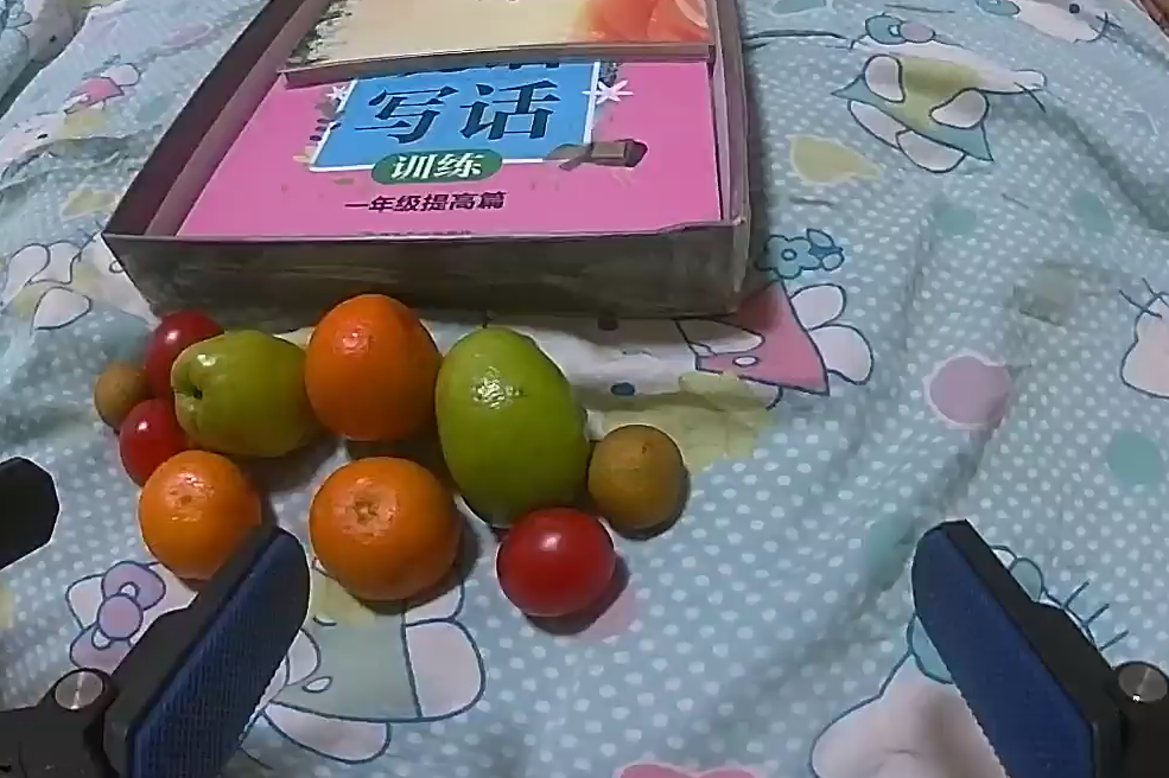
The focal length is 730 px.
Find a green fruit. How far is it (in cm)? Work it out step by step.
Pixel: (514, 439)
Edges: (481, 328), (536, 509)
Size in pixels = sqrt((536 - 481)^2 + (509 - 328)^2) = 189 px
Real size: about 5.1 cm
Depth = focal length * real size / size in pixels = 730 * 5.1 / 189 = 19.7 cm
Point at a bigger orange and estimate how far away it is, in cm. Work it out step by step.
Pixel: (369, 352)
Edges: (372, 294), (372, 440)
Size in pixels = 440 - 294 = 146 px
Real size: about 4.1 cm
Depth = focal length * real size / size in pixels = 730 * 4.1 / 146 = 20.5 cm
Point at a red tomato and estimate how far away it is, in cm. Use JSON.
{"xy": [553, 556], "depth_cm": 17.0}
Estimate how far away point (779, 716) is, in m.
0.153
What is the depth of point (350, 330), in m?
0.193
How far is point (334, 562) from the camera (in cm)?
17.4
